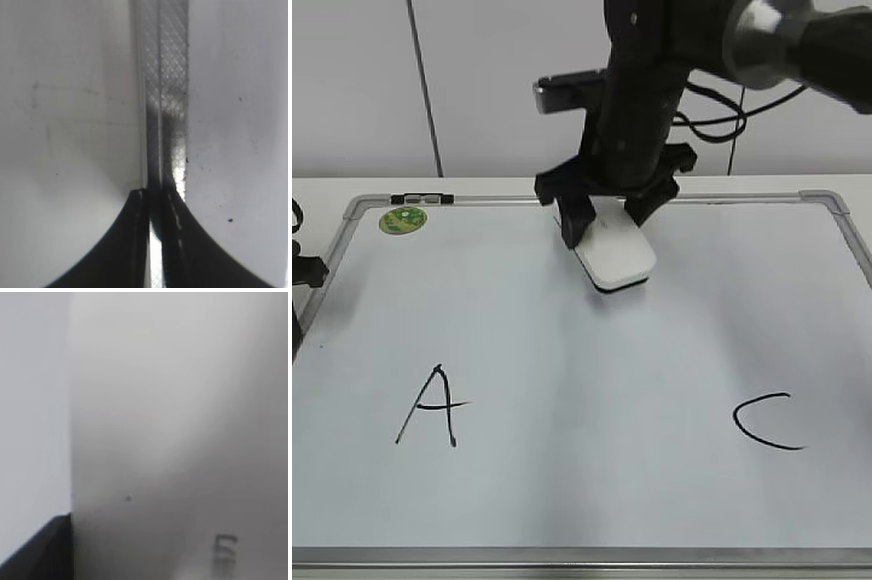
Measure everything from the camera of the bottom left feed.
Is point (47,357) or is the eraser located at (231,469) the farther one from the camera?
point (47,357)
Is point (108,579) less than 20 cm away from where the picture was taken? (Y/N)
Y
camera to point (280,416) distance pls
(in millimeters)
99
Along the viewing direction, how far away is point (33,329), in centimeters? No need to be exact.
21
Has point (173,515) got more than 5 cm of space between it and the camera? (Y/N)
Y
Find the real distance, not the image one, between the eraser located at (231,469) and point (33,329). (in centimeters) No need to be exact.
13
